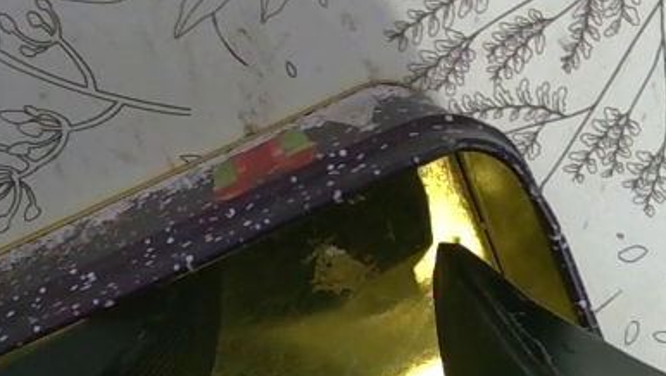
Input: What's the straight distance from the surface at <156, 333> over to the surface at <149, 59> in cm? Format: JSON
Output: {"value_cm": 6.7}
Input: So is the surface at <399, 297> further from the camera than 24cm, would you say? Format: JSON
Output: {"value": false}
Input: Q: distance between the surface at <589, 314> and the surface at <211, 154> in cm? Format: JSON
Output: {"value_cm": 8.6}
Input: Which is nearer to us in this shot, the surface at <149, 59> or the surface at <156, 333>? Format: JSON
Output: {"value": "surface at <156, 333>"}
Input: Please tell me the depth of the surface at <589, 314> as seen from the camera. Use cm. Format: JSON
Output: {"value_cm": 15.7}
